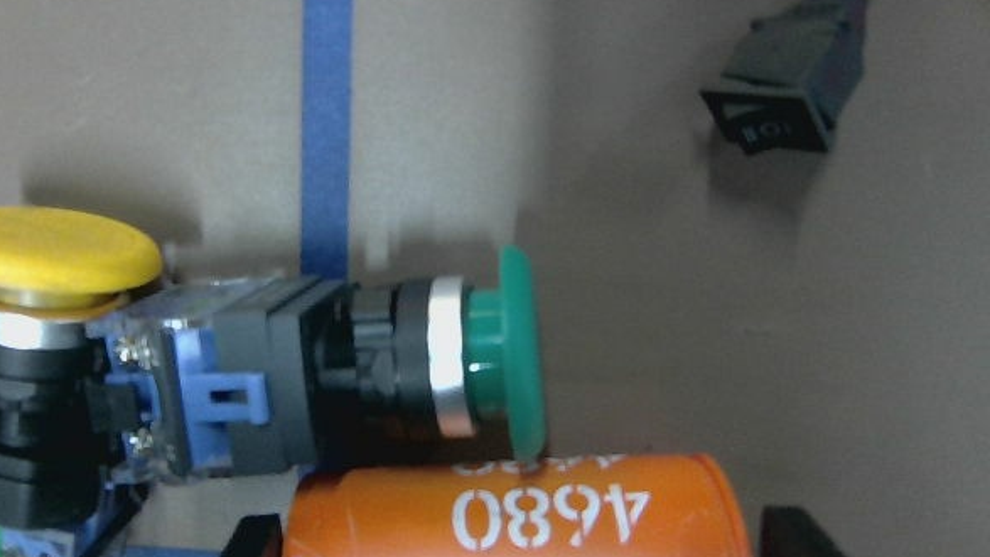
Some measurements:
Query: does the gripper need to shift left to line up with the yellow button at pixel x=32, y=252
Result: yes
